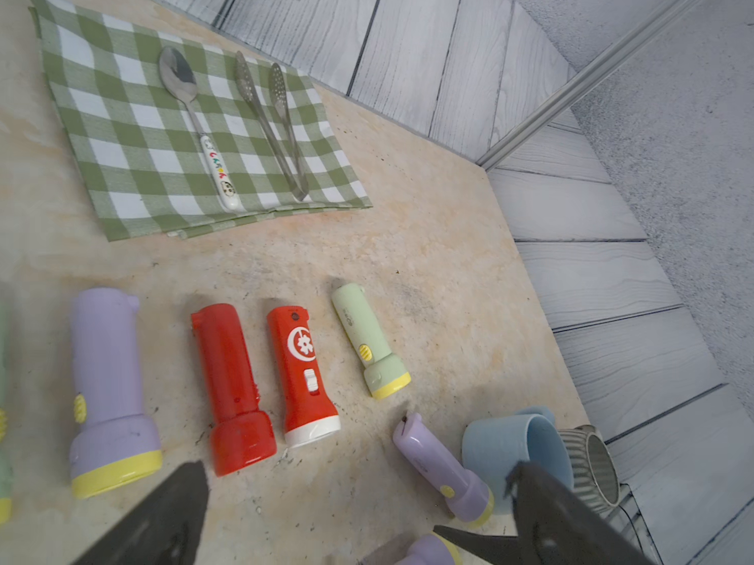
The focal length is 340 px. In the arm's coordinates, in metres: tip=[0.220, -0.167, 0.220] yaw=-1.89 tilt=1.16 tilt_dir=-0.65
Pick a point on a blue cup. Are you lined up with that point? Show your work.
Blue cup: pixel (502, 441)
Where the gripper would land if lowered vertically: (172, 499)
Error right in the picture ≈ 0.320 m
Error up in the picture ≈ 0.058 m
Picture right, in the arm's axes = (cos(yaw), sin(yaw)) = (cos(-1.89), sin(-1.89)) = (-0.314, -0.949)
Picture up, in the arm's axes = (-sin(yaw), cos(yaw)) = (0.949, -0.314)
Move = error right · picture right + error up · picture up = 0.320 · (-0.314, -0.949) + 0.058 · (0.949, -0.314) = (-0.045, -0.322) m
Target = tip + move = (0.220, -0.167) + (-0.045, -0.322) = (0.175, -0.489) m
Length of the move = √((-0.045)² + (-0.322)²) = 0.325 m
Lined up (within 0.02 m)? 0.325 ≥ 0.02, so no
